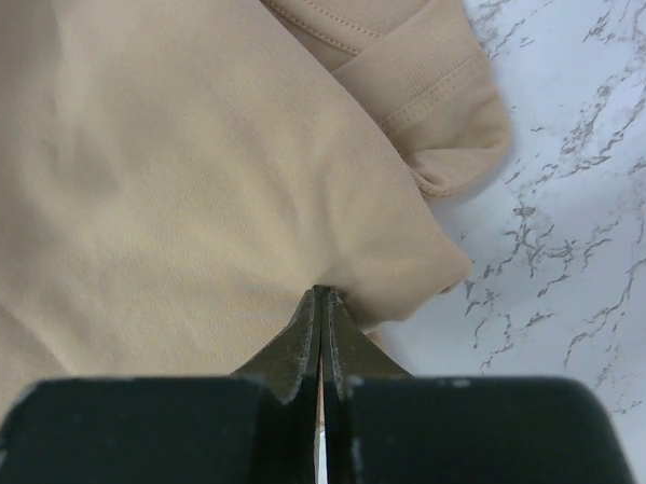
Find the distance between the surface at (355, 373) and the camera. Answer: Roughly 79 millimetres.
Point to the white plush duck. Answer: I don't see the white plush duck anywhere in the frame.
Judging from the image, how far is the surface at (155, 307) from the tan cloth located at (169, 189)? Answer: Roughly 46 millimetres.
